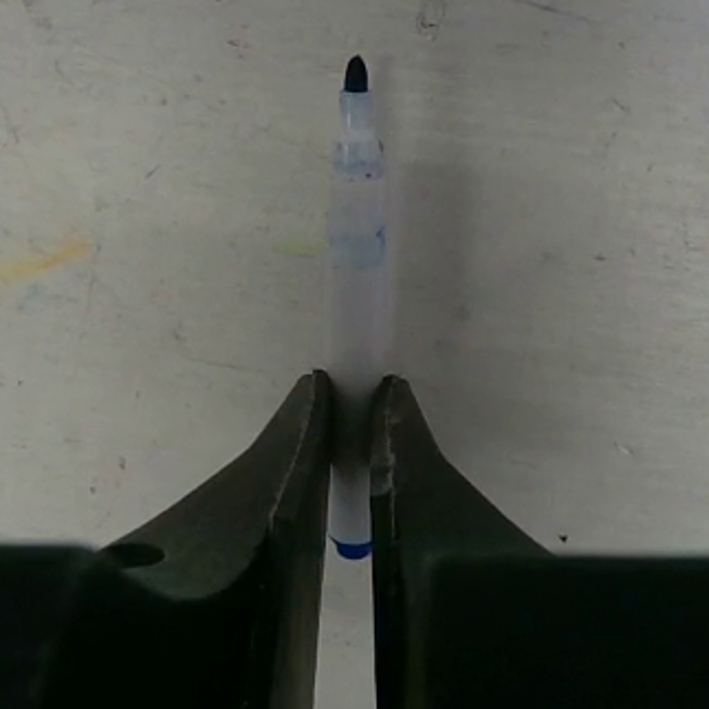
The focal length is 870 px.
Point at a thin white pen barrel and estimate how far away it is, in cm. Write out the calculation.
Position in the image: (360, 175)
Edges: (358, 93), (358, 555)
Apparent span = 555 - 93 = 462 px
Real span ~ 7.8 cm
Depth = focal length * real span / apparent span = 870 * 7.8 / 462 = 14.7 cm
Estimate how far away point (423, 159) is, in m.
0.140
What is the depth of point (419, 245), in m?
0.145
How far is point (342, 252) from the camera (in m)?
0.143
